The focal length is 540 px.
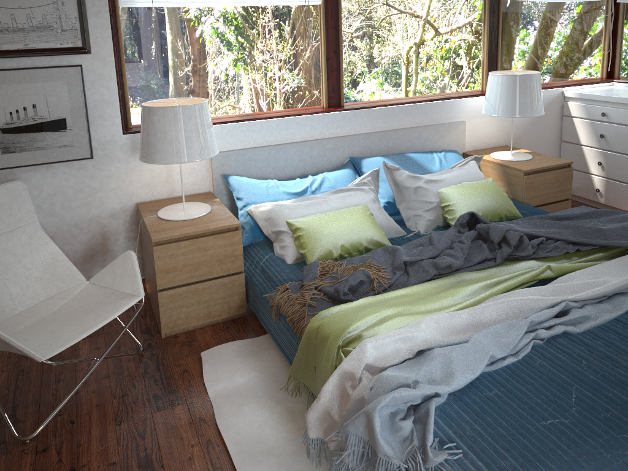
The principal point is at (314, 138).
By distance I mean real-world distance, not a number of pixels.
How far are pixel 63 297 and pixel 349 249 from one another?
4.40 ft

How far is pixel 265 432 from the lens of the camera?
1.94m

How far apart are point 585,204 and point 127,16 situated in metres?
3.63

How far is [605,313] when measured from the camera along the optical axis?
6.82 feet

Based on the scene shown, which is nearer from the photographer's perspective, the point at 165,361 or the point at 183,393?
the point at 183,393

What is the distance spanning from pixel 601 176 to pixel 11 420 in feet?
13.1

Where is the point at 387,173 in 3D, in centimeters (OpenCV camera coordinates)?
(44, 21, 317)

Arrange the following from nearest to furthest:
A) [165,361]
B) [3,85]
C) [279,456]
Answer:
[279,456], [165,361], [3,85]

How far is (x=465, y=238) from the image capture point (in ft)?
8.16

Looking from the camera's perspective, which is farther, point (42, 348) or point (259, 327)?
point (259, 327)

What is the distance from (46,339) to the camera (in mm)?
2062

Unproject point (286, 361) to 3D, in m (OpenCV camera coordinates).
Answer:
(-0.12, 0.98, 2.34)

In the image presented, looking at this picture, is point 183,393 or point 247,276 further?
point 247,276

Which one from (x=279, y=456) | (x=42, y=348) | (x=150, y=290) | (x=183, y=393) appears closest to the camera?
(x=279, y=456)

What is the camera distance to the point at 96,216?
2.96 meters

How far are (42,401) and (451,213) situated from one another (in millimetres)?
2144

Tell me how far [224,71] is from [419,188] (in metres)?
1.36

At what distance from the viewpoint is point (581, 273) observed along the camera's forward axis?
2.33 metres

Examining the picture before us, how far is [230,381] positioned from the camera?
7.29 ft

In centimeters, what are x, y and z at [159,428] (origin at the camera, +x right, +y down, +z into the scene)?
(-58, 108, 200)

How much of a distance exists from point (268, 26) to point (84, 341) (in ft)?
6.60

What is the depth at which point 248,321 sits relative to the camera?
2711mm

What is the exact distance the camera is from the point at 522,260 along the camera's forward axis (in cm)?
242
